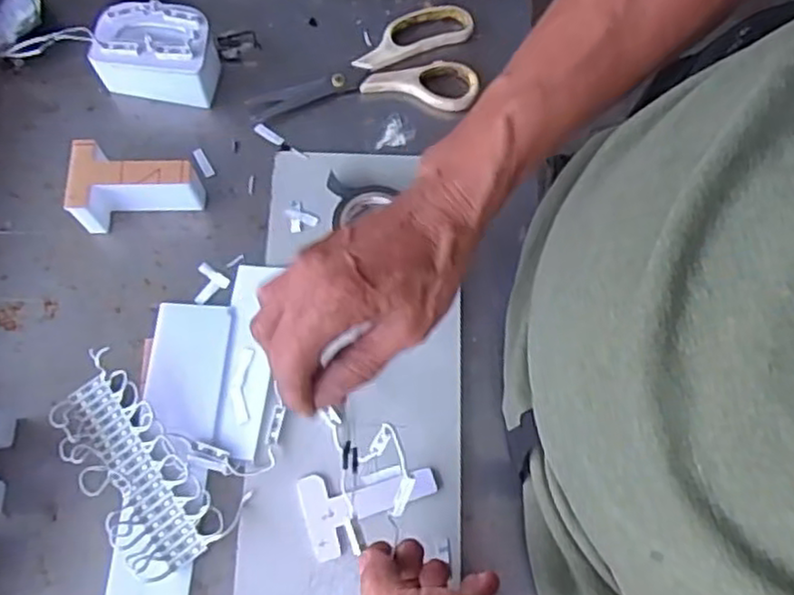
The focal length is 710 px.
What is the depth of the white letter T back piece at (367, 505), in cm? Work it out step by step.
Edges: (303, 520), (436, 485)
Actual span ≈ 8.7 cm
Span in pixels = √((436 - 303)² + (520 - 485)²) = 138 px
Depth = focal length × actual span / span in pixels = 710 × 8.7 / 138 = 44.8 cm
